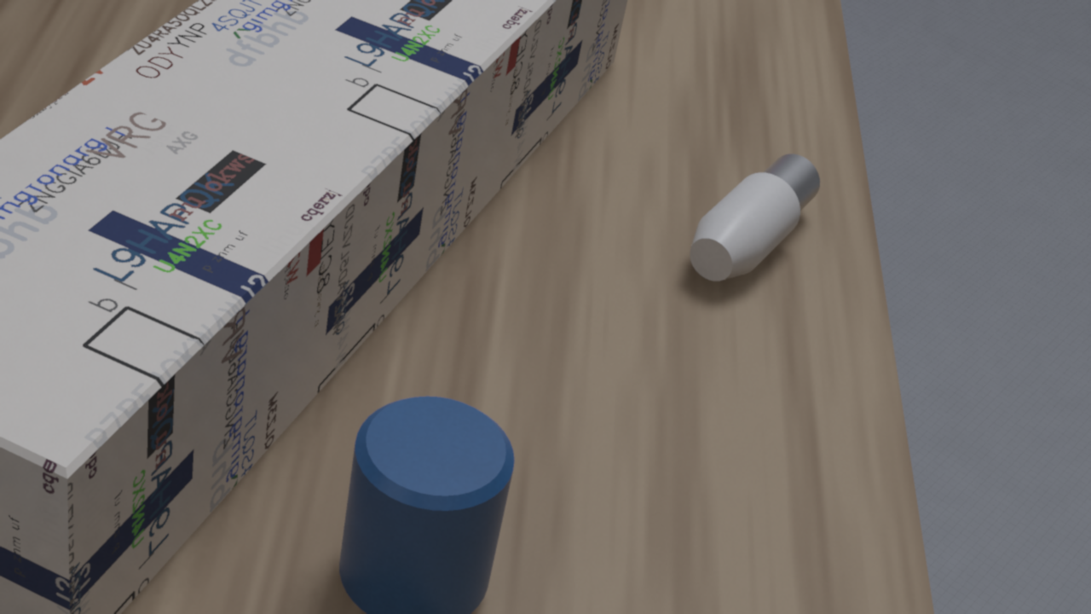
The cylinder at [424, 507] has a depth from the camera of 8.8 in.
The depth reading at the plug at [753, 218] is 12.2 in.
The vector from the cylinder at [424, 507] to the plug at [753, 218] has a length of 4.4 in.
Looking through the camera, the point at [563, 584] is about 9.9 in away.
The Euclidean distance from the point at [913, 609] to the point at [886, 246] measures 70.5 in.
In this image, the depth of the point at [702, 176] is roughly 13.5 in.
